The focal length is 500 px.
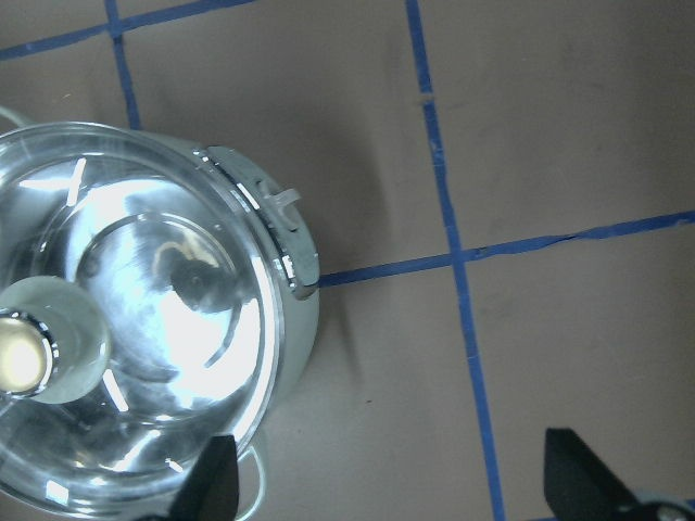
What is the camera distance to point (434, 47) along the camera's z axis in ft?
1.303

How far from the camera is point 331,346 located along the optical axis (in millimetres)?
428

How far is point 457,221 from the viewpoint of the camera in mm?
410

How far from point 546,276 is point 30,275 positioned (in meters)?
0.396

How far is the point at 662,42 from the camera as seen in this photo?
0.383m

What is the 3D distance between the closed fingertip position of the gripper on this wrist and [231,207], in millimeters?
182

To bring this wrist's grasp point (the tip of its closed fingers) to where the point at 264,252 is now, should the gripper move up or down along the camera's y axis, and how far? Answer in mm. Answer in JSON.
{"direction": "up", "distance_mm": 63}

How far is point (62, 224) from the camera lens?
0.369 m

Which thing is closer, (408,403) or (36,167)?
(36,167)

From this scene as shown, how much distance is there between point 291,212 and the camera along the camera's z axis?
1.127ft

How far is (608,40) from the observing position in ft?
1.268

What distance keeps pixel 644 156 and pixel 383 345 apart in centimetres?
25.7

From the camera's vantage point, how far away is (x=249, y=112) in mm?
414

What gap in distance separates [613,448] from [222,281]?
34.9 cm

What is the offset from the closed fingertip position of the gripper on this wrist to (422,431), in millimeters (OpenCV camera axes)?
(48, 89, 269)

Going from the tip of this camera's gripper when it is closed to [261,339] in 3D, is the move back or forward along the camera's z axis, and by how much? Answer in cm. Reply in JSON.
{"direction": "forward", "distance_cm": 14.7}

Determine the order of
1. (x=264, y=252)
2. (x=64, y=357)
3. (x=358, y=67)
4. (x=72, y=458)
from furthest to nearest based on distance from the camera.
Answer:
(x=358, y=67) > (x=72, y=458) > (x=264, y=252) > (x=64, y=357)

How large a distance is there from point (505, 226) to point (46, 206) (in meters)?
0.343

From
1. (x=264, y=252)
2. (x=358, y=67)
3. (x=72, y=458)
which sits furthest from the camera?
(x=358, y=67)

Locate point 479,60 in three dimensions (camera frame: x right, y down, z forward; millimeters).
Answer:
(99, -155, 396)

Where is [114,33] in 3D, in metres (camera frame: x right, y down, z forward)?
(-0.199, -0.187, 0.416)

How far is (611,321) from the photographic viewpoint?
0.408m

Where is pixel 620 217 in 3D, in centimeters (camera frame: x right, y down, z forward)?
(21.2, -3.2, 39.9)

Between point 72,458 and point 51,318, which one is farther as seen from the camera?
point 72,458

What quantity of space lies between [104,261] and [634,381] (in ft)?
1.438

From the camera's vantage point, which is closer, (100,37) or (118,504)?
(118,504)

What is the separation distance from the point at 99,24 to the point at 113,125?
0.083 meters
